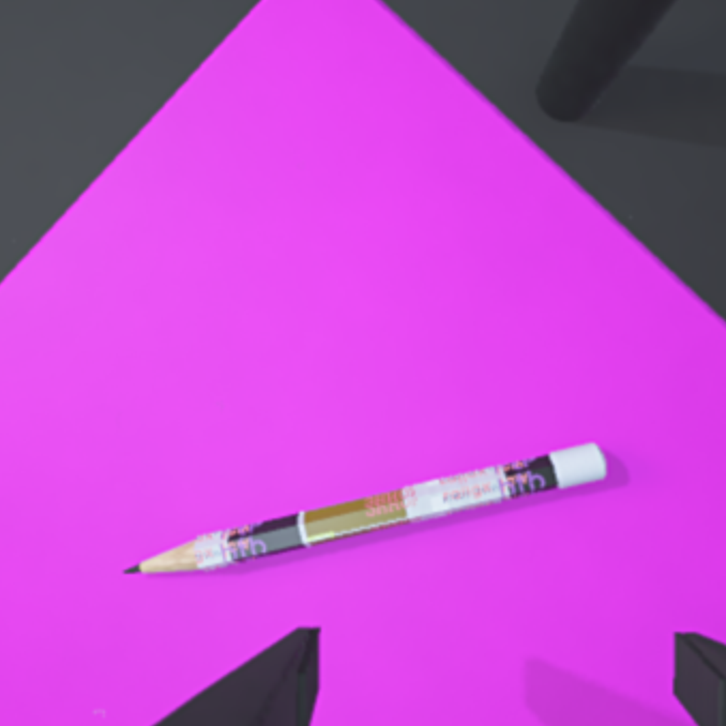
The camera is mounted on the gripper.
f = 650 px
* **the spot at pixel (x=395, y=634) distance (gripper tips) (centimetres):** 6.3
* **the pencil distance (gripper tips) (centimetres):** 5.6
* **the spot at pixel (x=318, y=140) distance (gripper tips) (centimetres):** 14.7
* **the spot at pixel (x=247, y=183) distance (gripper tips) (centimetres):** 14.4
